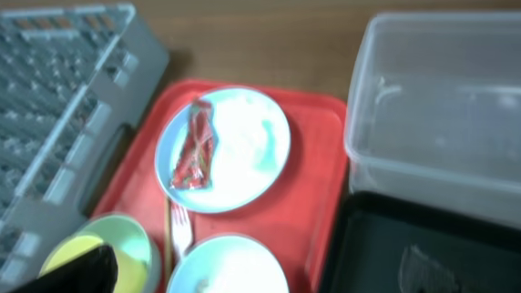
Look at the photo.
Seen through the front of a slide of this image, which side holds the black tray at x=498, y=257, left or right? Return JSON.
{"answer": "right"}
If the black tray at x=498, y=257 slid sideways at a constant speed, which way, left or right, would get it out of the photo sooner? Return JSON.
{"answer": "right"}
